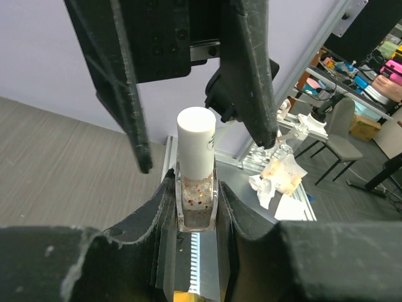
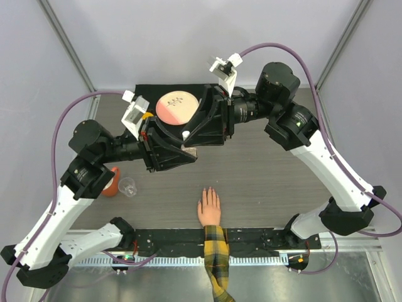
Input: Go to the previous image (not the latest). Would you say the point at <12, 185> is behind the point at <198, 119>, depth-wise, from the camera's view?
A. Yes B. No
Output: A. Yes
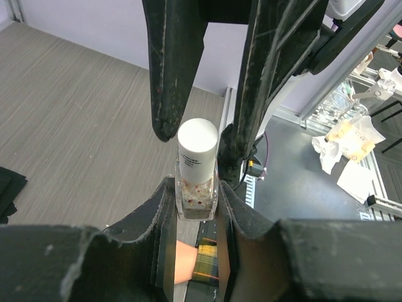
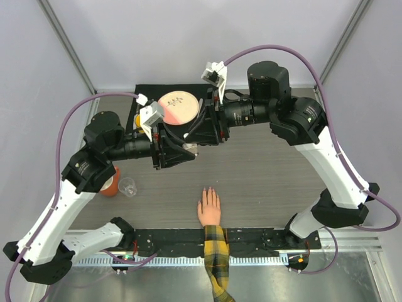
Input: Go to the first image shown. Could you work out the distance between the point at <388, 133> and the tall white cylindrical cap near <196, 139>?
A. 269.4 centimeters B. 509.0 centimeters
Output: B. 509.0 centimeters
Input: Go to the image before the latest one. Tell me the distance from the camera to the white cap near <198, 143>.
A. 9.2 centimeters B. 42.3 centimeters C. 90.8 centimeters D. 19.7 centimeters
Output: A. 9.2 centimeters
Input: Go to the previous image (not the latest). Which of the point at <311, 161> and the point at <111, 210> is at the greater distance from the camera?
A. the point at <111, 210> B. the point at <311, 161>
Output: B. the point at <311, 161>
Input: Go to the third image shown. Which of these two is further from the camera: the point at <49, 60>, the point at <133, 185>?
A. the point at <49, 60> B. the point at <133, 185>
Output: A. the point at <49, 60>
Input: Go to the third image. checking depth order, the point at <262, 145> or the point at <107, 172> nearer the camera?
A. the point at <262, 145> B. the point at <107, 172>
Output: B. the point at <107, 172>
